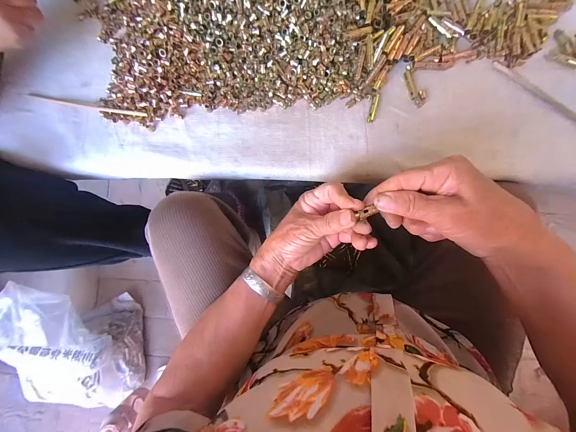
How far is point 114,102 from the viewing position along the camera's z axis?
366 millimetres

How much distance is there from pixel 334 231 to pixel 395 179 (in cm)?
7.6

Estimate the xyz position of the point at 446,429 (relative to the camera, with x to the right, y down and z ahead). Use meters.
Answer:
(0.103, 0.139, 0.161)

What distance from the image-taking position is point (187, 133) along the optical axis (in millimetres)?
365

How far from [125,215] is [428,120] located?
61.3 cm

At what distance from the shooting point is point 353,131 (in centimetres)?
34.4

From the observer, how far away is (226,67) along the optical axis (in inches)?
13.69

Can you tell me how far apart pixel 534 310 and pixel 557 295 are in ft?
0.08

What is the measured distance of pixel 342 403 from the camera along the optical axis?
0.584 ft

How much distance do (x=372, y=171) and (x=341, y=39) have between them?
0.597 ft

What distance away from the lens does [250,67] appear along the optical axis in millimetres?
351

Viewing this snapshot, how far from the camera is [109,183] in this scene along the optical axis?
2.670ft

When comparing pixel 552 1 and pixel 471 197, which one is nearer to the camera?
pixel 471 197

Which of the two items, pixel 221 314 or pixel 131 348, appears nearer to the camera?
pixel 221 314

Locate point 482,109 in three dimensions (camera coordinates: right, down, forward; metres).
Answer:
(0.260, -0.142, 0.332)

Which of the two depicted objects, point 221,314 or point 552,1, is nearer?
point 221,314

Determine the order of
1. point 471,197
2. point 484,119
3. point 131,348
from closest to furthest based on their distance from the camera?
point 471,197 → point 484,119 → point 131,348

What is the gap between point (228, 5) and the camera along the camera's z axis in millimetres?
328

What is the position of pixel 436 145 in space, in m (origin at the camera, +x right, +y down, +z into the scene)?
(0.196, -0.092, 0.327)

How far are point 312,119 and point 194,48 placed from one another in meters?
0.19

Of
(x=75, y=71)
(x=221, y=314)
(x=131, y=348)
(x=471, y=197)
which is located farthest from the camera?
(x=131, y=348)

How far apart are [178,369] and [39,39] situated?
0.49 metres

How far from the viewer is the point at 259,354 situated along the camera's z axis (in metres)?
0.32
